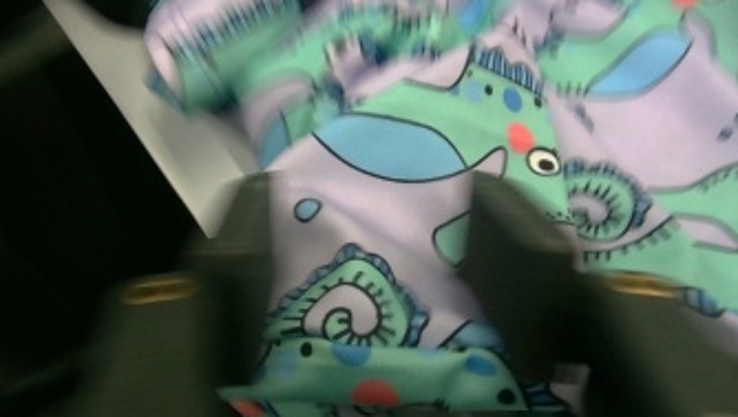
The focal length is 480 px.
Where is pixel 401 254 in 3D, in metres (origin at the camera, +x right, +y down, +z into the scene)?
(0.006, 0.009, 0.098)

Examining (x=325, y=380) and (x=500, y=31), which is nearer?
(x=325, y=380)

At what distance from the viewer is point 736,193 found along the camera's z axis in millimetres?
135

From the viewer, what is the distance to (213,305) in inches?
2.74

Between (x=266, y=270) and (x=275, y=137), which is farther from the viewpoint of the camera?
(x=275, y=137)

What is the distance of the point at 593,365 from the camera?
68mm

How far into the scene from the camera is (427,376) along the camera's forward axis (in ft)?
0.290

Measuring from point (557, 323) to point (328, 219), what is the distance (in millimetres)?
46

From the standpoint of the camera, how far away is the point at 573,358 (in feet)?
0.249

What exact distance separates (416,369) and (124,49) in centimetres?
19.7

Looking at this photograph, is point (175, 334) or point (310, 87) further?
point (310, 87)

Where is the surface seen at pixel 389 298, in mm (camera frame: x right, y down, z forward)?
(4, 18, 94)

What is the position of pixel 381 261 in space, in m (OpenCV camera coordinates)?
(0.002, 0.011, 0.097)

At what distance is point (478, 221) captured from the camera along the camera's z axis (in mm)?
91

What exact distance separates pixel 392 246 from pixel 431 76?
45 mm

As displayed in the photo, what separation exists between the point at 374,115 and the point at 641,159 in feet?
0.277

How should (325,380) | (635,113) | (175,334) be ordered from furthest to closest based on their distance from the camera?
(635,113) → (325,380) → (175,334)

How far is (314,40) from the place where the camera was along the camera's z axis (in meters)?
0.145

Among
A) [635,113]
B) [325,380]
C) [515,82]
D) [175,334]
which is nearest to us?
[175,334]

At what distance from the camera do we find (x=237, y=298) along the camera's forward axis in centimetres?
7.2

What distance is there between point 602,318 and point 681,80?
120mm

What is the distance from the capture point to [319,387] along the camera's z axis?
0.292 ft

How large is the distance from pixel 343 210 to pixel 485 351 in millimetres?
39
